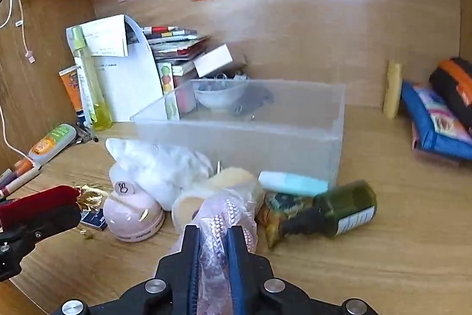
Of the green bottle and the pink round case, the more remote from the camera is the pink round case.
